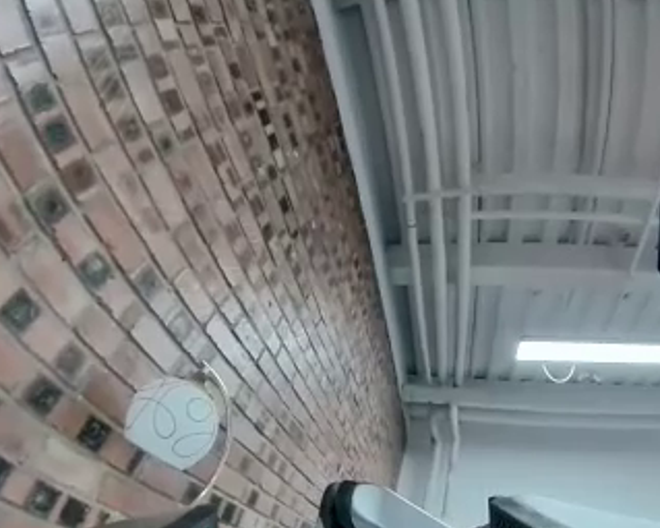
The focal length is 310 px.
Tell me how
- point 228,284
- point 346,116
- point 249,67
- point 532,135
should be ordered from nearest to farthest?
1. point 228,284
2. point 249,67
3. point 346,116
4. point 532,135

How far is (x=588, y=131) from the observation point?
1.493 metres

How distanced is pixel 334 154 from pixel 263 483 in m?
1.221

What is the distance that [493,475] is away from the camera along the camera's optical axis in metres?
2.293

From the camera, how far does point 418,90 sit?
1335 millimetres

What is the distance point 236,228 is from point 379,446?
5.966ft

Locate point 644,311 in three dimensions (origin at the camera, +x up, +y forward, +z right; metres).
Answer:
(-0.230, 1.841, 2.566)

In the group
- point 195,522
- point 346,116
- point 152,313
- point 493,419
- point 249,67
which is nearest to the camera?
point 195,522

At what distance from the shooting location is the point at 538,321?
90.78 inches

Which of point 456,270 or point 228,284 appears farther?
point 456,270

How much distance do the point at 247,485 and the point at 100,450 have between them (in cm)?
42.6

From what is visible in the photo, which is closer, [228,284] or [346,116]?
[228,284]

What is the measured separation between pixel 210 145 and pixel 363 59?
1.493 m

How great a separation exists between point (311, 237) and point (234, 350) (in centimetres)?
52.2

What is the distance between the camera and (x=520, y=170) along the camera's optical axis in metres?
1.771

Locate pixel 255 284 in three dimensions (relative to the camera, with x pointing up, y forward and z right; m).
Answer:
(-0.049, 0.788, -0.188)

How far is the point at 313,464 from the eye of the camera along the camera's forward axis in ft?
3.221

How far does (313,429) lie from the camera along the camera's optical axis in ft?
3.290

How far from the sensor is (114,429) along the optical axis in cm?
39.7

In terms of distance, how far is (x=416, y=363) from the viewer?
2870 millimetres

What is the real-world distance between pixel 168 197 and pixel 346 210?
939 mm

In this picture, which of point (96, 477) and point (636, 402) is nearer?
point (96, 477)

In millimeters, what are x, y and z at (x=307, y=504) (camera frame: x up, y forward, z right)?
(-854, 907, -100)
